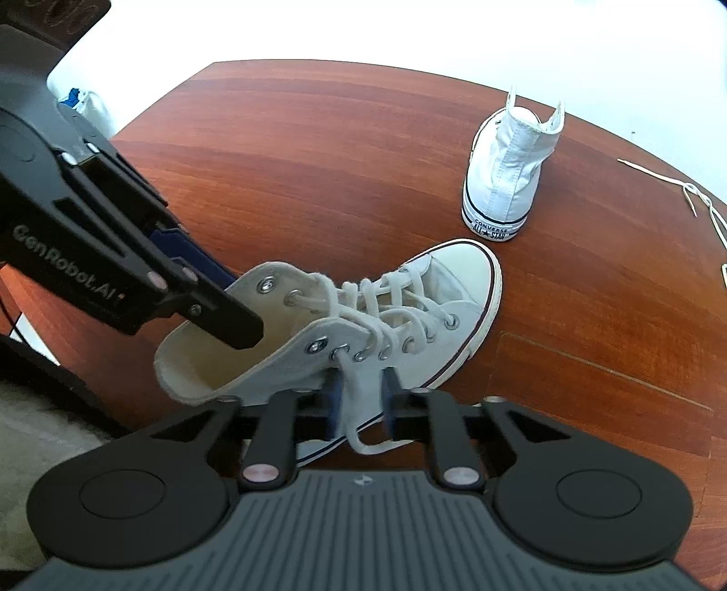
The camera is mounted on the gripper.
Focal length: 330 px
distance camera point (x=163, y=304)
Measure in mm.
93 millimetres
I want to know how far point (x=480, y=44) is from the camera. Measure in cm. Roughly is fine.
45 centimetres
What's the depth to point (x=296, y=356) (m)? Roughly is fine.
0.13 metres
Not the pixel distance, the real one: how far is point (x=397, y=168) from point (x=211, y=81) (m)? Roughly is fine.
0.54 metres
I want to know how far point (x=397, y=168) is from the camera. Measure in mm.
382 millimetres
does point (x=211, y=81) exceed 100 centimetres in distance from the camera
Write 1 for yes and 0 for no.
0
